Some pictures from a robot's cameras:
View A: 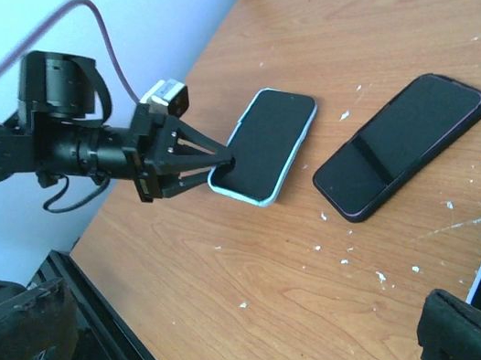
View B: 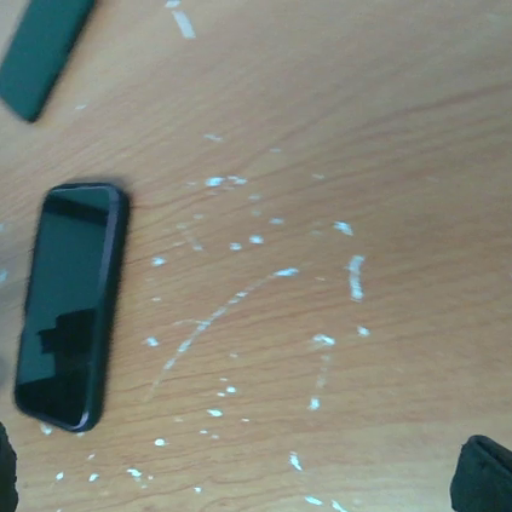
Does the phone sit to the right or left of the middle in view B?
Left.
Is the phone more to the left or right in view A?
Right.
